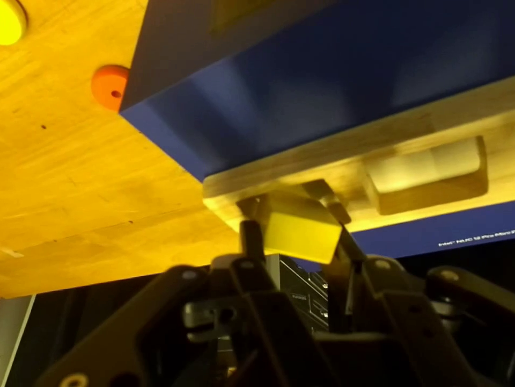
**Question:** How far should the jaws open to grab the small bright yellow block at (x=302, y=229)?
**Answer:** about 3.4cm

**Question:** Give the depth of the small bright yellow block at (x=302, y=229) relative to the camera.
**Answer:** about 15.4cm

